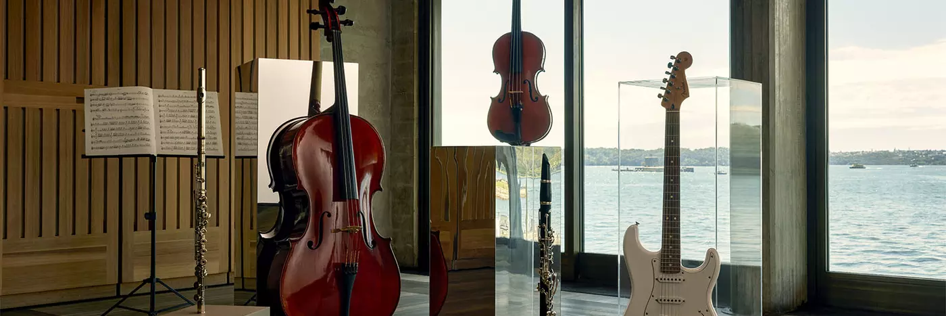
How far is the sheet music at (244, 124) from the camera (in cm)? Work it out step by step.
Opposite edges: (246, 92), (246, 156)
Physical size: about 33.7 cm
Size in the image = 156 - 92 = 64 px
Focal length: about 780 px
Depth = focal length * physical size / size in the image = 780 * 33.7 / 64 = 410.7 cm
